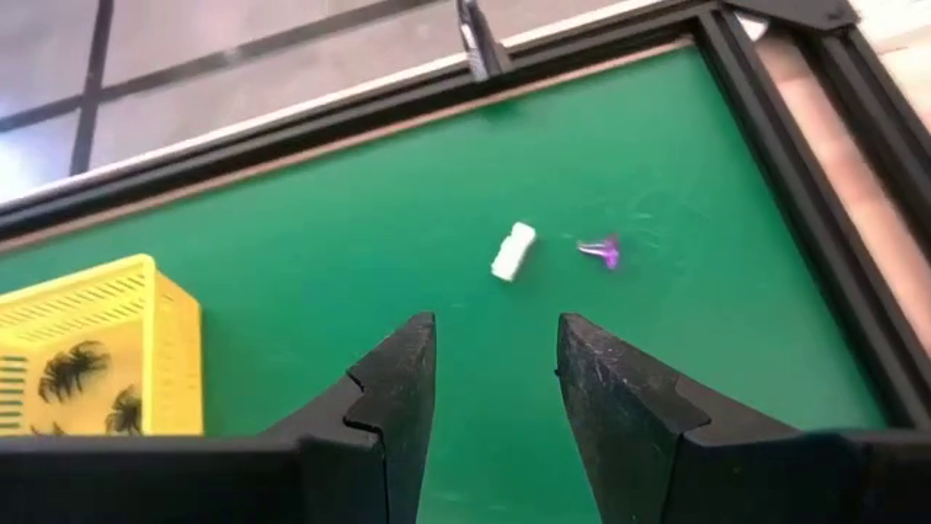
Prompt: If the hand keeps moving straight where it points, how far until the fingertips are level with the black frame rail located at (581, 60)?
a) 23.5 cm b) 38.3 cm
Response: a)

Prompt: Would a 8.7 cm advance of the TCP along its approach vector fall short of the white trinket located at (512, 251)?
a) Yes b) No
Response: a)

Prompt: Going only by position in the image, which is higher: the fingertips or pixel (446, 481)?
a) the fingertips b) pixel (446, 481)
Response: a)

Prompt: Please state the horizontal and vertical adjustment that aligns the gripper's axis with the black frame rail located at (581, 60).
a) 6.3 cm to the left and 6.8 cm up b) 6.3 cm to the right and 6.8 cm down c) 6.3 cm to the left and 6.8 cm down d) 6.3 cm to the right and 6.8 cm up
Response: d)

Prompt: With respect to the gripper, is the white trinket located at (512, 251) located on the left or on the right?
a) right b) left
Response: a)

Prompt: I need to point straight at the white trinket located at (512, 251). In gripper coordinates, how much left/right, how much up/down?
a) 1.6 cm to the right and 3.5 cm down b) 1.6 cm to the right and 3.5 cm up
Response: a)

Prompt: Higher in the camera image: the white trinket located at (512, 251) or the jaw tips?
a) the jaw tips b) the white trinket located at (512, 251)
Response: b)

